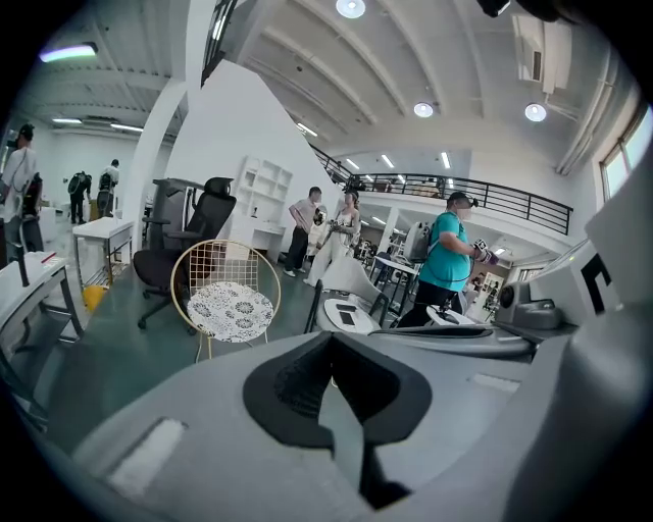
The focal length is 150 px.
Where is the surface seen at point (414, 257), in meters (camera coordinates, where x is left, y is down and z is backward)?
(-0.777, -0.006, -1.280)

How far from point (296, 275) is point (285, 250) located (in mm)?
886

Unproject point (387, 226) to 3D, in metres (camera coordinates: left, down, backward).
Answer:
(-2.005, -1.070, -5.010)

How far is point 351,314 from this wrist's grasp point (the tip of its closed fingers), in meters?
0.927

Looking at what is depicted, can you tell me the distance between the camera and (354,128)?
577.1 centimetres

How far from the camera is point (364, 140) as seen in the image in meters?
5.673

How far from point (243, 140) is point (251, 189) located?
98.8 cm

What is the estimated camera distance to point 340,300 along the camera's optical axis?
1.157 metres

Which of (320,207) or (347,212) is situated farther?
(320,207)

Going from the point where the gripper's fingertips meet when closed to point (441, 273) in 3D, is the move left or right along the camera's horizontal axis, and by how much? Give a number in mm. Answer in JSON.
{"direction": "right", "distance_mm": 902}

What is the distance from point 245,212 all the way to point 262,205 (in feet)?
1.258

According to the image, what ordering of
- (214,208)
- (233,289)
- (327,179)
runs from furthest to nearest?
(327,179), (214,208), (233,289)

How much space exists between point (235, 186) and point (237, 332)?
2.896 metres

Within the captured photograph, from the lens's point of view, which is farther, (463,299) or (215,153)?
(215,153)

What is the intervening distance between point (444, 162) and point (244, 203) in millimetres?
7338

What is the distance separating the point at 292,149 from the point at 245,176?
123.1 centimetres

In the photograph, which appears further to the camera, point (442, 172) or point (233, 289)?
point (442, 172)

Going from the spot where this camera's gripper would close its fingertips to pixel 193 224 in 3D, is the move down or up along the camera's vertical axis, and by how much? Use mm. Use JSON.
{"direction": "up", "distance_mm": 336}

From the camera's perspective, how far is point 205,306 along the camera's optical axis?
58.5 cm

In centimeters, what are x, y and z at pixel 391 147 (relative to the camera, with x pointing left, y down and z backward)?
(-247.9, -438.6, -505.9)

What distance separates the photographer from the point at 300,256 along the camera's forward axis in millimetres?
2730

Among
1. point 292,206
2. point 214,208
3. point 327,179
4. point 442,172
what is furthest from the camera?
point 442,172

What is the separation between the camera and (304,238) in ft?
8.428

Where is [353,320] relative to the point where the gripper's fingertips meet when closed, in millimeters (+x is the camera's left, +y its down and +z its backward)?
(-147, 334, -795)

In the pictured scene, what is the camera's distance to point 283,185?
2995 mm

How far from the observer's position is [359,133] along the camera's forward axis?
5710 millimetres

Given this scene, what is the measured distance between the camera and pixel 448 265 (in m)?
1.047
